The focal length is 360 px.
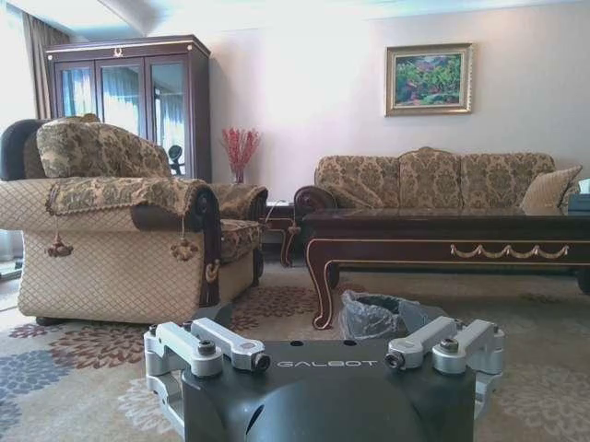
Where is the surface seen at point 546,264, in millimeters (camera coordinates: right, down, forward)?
(974, 152, 1403)

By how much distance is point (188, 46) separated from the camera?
3265 mm

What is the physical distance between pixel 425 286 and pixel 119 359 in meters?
1.77

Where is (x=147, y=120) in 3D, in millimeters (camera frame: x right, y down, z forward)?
(-1395, -995, 3396)

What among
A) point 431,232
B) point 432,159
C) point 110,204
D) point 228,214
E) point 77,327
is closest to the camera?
point 110,204

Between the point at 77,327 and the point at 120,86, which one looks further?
the point at 120,86

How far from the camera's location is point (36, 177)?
1582 mm

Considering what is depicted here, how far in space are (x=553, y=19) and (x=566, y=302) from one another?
2707 millimetres

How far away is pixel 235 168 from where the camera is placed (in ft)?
11.62

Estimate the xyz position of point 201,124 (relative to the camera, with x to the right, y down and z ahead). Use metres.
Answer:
(-0.920, -0.980, 3.510)

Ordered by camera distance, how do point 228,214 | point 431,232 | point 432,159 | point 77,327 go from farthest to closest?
point 432,159 → point 228,214 → point 77,327 → point 431,232

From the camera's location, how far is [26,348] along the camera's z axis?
1402 mm

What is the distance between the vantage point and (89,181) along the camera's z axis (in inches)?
56.44

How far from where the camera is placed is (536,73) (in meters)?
3.25

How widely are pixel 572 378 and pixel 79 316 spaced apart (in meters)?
1.88

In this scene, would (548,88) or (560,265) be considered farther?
(548,88)

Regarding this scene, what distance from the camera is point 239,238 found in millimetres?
1775

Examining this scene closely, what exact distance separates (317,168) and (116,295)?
223.7 cm

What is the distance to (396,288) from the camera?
2250 mm

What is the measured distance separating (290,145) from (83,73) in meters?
2.13

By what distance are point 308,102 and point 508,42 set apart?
6.193 feet

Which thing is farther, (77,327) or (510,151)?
(510,151)

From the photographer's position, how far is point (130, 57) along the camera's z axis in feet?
11.06
